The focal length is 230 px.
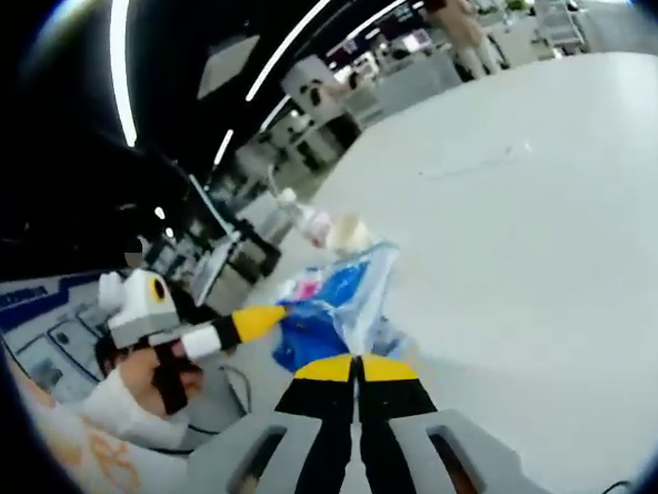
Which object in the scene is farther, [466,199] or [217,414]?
[217,414]

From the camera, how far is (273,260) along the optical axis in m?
0.727

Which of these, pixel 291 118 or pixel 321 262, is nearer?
pixel 321 262

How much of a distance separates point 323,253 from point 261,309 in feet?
1.176

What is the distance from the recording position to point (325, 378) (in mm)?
82

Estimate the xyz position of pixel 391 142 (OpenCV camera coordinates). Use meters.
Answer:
(0.201, -0.344, 0.704)

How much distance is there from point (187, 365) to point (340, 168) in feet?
2.839

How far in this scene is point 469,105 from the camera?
1.632 ft

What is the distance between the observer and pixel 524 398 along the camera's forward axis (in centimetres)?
11.5

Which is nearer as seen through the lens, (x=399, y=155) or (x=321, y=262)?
(x=321, y=262)

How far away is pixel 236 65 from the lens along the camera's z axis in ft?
8.191

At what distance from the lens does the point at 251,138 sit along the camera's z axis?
4.371 m

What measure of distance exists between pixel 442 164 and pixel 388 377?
1.493 ft

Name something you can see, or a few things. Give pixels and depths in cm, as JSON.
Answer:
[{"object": "bottle", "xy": [311, 224], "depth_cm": 38.2}]

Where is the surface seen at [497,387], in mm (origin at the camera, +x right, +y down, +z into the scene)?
(147, 128, 142)

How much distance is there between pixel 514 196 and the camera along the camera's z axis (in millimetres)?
247

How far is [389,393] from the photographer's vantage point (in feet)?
0.229

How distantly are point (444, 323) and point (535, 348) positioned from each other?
0.111m
